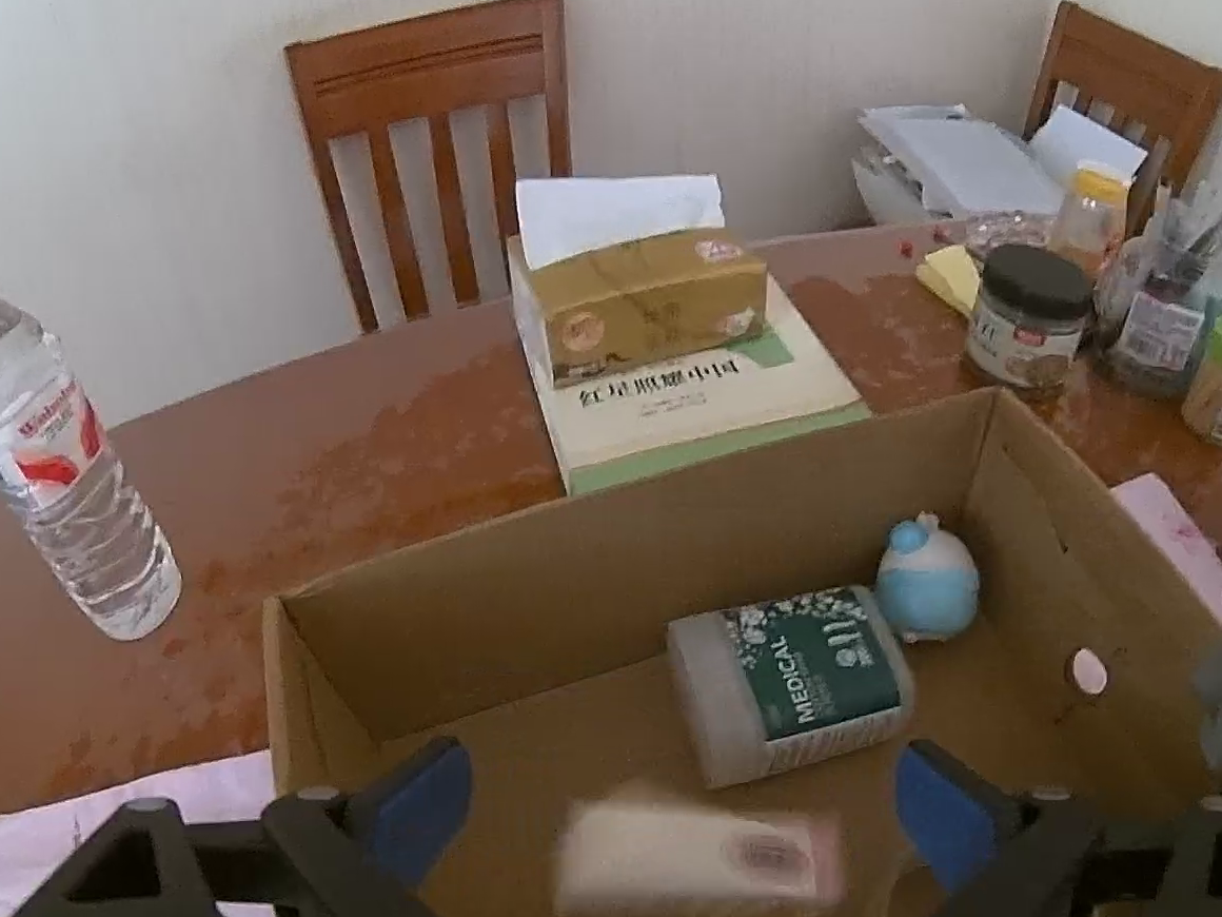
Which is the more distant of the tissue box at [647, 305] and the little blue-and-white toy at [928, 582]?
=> tissue box
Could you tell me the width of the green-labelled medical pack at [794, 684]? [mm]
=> 88
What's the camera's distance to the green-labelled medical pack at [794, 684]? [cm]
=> 28.6
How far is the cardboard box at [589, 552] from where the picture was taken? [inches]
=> 10.9
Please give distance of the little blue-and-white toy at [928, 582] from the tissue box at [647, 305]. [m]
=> 0.216
